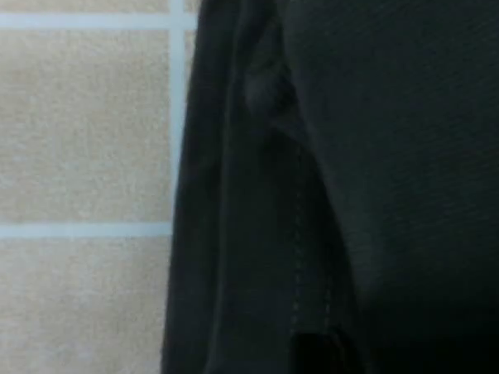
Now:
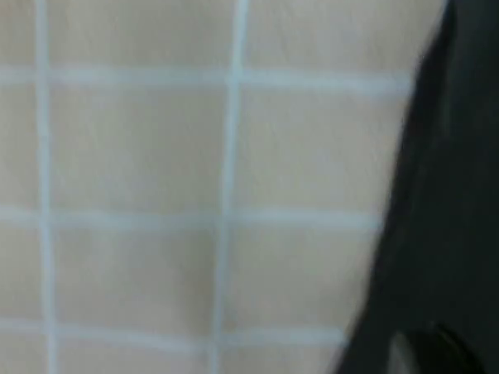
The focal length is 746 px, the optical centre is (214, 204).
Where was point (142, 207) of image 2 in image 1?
out of view
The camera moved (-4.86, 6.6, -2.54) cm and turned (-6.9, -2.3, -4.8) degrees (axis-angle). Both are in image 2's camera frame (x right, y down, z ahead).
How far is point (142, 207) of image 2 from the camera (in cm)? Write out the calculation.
Same point in image 1: out of view, so can't triangulate
Depth ≈ 20.2 cm
